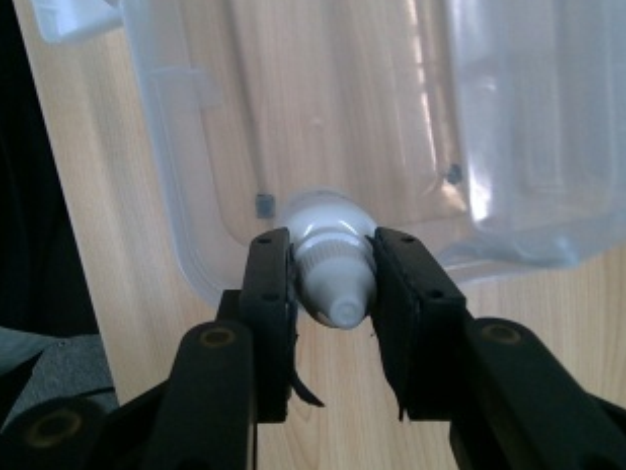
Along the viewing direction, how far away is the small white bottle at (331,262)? I'd say 9.5 cm.
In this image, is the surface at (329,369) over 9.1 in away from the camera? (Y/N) Y.
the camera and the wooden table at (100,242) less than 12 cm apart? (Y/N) N.
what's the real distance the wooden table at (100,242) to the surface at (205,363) approx 23.0 cm
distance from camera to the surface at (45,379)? The depth is 94.0 cm.
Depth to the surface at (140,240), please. About 26.4 cm from the camera.
